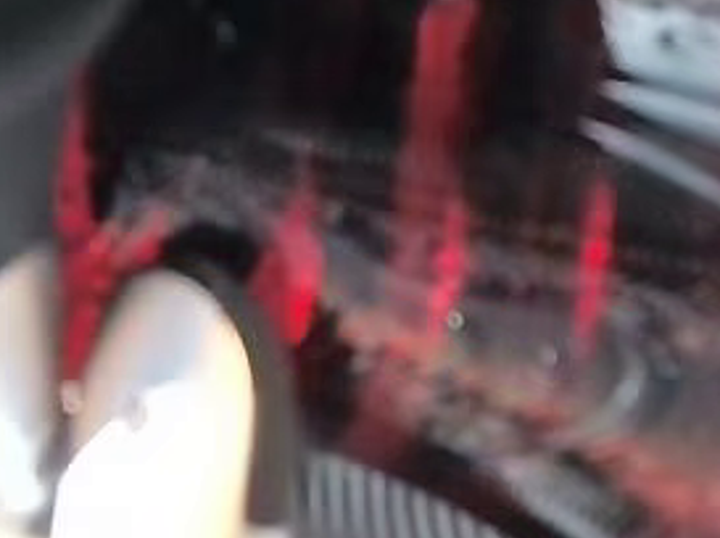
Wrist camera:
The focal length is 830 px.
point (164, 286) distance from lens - 3.3 inches
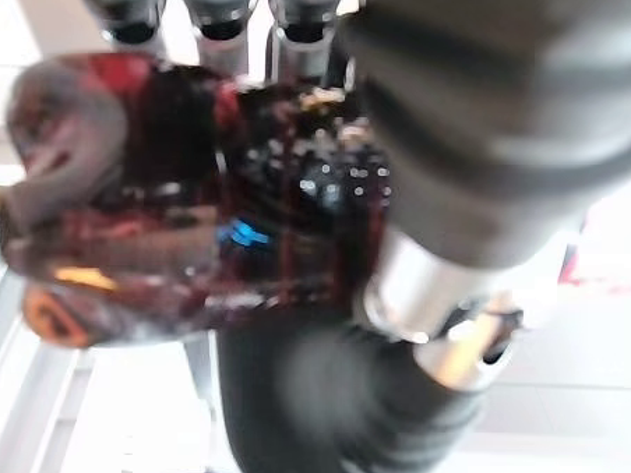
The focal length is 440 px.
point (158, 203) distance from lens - 3.5 inches
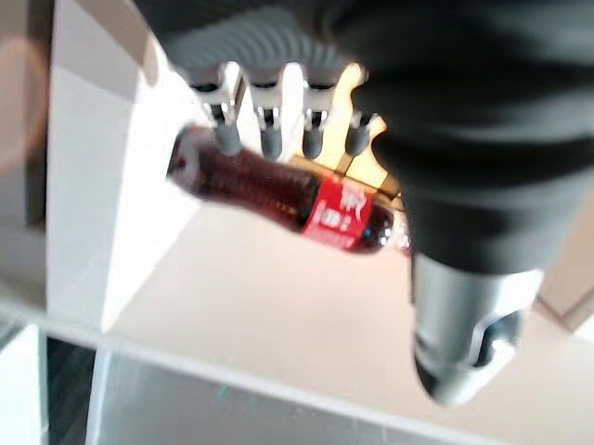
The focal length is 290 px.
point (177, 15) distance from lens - 2.6 inches
